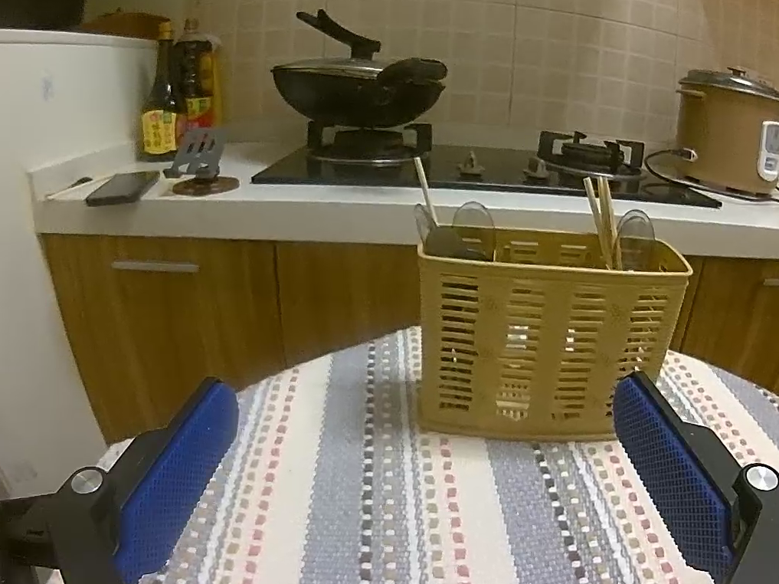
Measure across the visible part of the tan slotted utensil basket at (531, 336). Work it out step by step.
Physical span: about 16.1 cm
Edges: (546, 440), (556, 231)
Apparent span = sqrt((556 - 546)^2 + (440 - 231)^2) = 209 px
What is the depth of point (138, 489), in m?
0.06
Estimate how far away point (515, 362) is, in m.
0.31
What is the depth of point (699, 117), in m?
0.84
